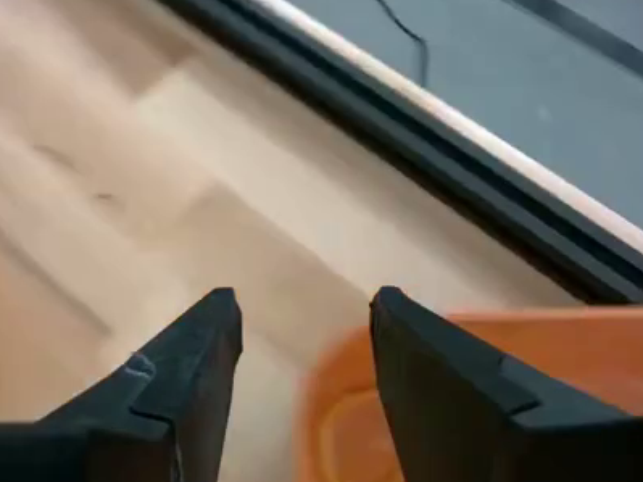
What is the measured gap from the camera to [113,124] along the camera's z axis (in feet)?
0.73

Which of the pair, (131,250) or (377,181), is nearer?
(131,250)

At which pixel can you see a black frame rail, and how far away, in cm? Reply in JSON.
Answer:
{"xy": [395, 100], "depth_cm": 21.7}

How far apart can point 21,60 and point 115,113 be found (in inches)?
2.24

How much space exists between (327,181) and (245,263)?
0.05 metres

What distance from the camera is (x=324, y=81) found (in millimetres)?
221

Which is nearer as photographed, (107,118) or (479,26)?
(107,118)

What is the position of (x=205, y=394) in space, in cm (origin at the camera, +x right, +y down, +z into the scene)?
(-1.6, 2.1, 7.1)

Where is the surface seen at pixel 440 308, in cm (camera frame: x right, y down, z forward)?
(4.5, 2.6, 20.9)

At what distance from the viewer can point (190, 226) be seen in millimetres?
210

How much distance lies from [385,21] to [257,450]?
1.33 meters

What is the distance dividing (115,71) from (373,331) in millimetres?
191

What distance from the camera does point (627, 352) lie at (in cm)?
17.0

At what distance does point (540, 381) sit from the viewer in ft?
0.24

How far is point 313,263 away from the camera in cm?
21.0

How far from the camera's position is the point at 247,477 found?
181 millimetres

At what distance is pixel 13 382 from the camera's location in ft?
0.60

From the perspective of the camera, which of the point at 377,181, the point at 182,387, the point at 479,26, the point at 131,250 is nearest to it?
the point at 182,387
